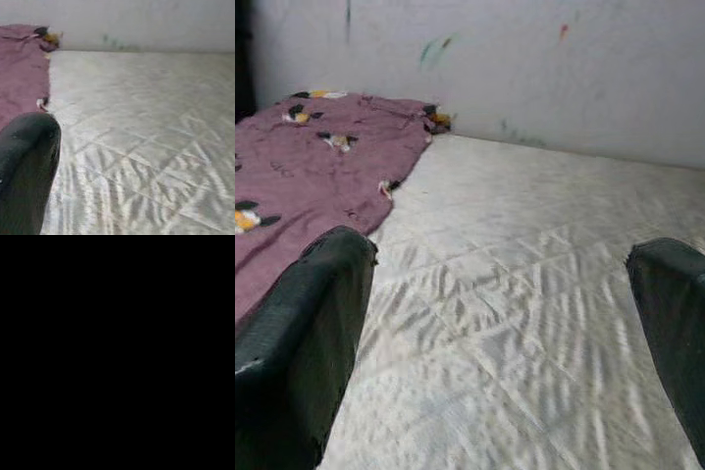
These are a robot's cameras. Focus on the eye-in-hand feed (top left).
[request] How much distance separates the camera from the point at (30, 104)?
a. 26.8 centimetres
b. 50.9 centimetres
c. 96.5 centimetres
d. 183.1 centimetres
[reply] c
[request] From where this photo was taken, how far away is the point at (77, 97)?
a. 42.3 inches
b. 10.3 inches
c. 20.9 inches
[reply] a
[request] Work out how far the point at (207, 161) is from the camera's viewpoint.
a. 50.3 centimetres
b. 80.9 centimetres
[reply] b
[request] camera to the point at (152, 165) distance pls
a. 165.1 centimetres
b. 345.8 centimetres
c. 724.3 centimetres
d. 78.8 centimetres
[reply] d
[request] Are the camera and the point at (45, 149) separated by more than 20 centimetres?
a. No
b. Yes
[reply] a
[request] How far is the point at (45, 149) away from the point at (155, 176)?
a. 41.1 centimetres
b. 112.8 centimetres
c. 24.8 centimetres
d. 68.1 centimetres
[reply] d
